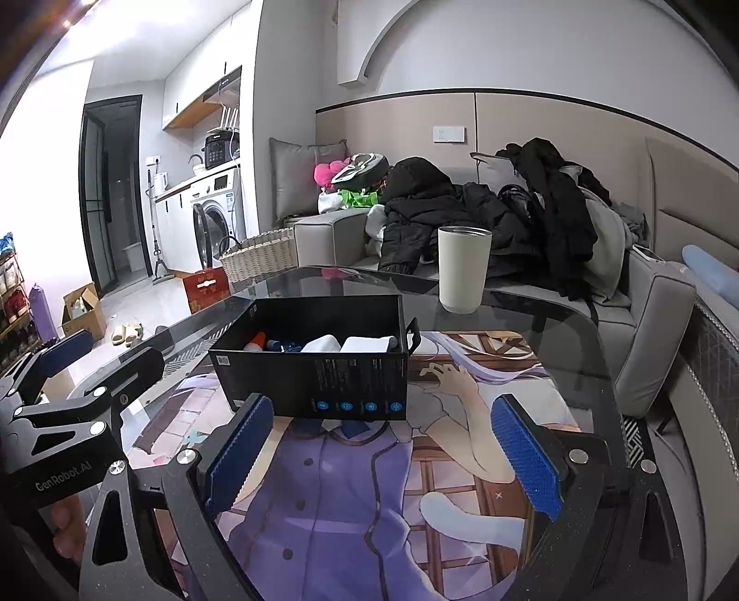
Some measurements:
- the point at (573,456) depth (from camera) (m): 0.06
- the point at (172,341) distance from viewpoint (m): 0.39
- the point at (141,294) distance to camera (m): 1.92
